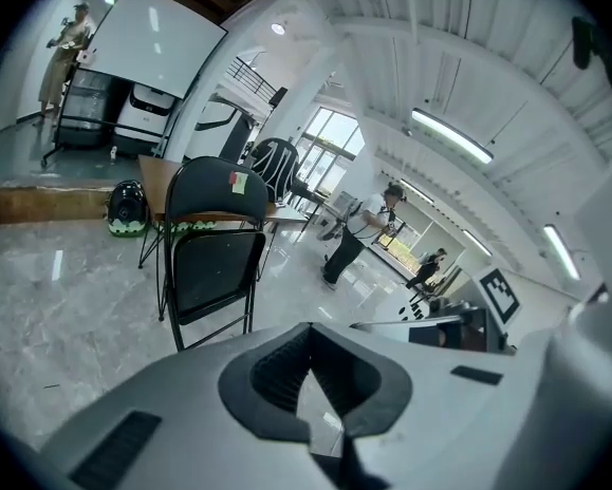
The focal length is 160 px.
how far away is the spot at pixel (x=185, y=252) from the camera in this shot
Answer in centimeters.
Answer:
44.1 cm
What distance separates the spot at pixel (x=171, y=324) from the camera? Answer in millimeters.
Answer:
464 mm
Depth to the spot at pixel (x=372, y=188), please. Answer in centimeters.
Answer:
518.1 cm
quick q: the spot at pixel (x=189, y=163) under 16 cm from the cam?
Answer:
No
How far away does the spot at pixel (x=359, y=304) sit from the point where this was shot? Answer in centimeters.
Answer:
215.4 cm
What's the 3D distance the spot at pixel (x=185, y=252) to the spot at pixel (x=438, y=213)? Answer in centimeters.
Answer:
650.9 cm
